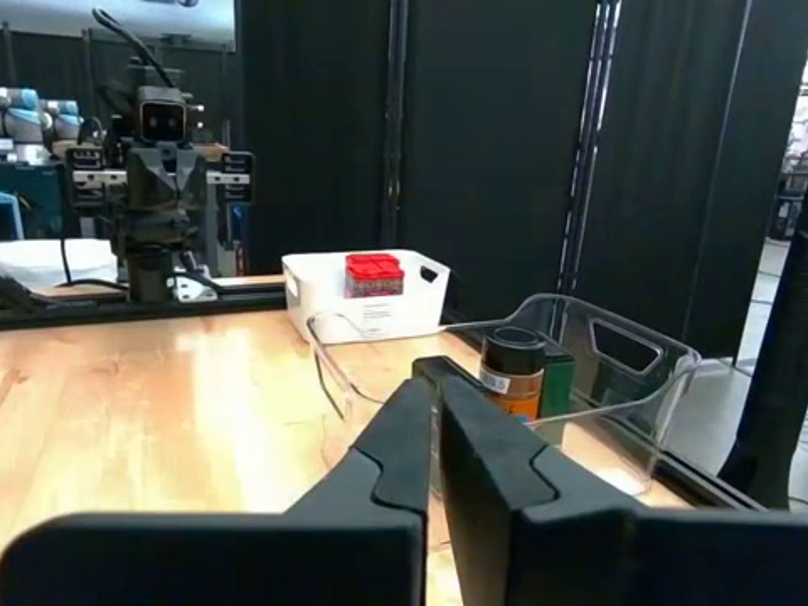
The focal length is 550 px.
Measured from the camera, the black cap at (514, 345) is 37.6 centimeters away.
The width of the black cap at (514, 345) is 4.1 centimeters.
